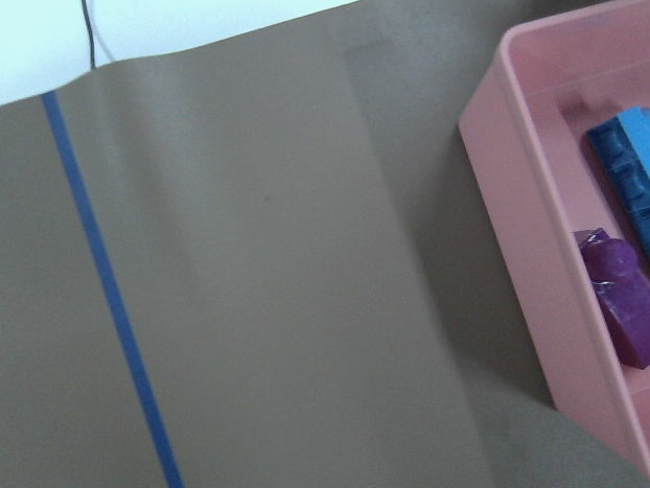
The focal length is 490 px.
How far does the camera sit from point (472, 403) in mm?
346
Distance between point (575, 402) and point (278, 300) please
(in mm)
209
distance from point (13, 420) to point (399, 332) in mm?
281
